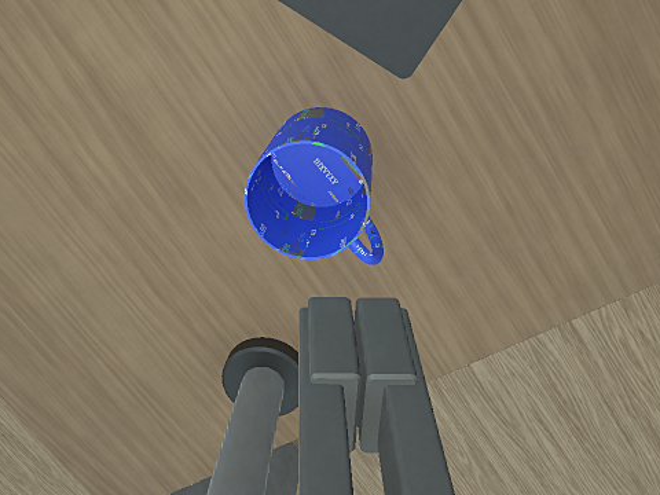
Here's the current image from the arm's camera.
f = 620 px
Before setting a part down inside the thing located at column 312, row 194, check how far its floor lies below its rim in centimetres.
10.4 centimetres

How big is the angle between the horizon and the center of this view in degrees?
65 degrees

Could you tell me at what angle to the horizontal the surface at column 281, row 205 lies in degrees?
90 degrees

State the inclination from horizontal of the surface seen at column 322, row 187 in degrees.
0 degrees

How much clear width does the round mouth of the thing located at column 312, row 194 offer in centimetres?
8.8 centimetres

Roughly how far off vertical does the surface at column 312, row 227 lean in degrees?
0 degrees

